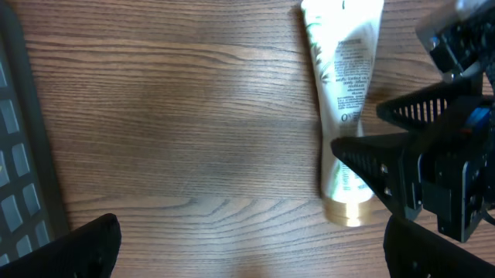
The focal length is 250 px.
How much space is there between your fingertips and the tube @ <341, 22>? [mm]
roughly 204 mm
